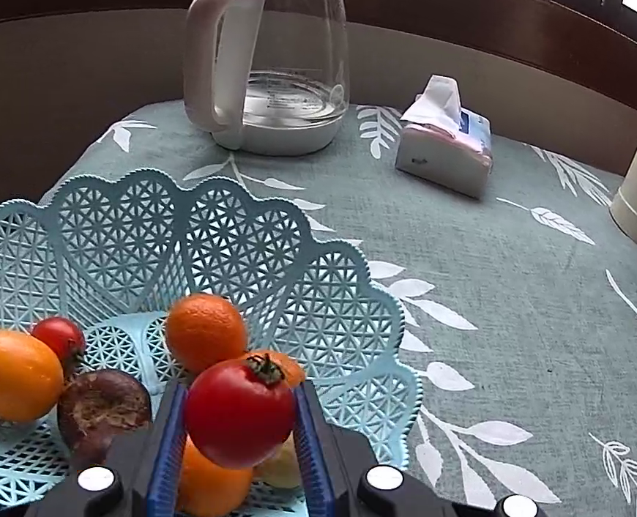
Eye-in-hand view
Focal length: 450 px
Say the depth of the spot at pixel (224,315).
194 millimeters
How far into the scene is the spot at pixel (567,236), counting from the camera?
397 millimeters
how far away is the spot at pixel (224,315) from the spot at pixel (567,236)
357 millimeters
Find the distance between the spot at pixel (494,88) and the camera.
626 millimeters
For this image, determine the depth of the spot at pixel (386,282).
296 millimeters
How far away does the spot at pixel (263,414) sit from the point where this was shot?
105 millimeters
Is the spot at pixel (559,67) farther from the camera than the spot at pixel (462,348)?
yep
